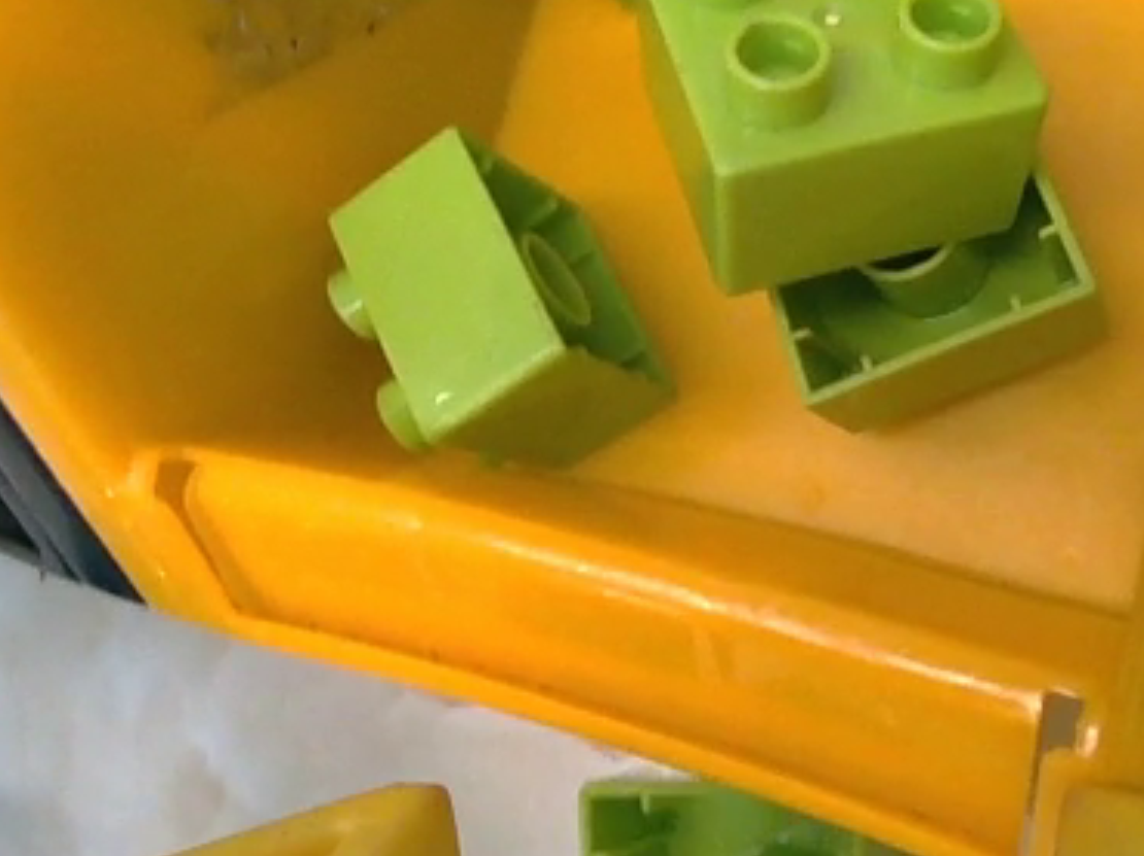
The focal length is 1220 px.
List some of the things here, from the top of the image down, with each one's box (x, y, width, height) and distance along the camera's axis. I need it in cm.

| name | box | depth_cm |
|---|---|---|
| green toy brick | [328, 130, 346, 337] | 13.1 |
| green toy brick | [773, 173, 331, 257] | 13.2 |

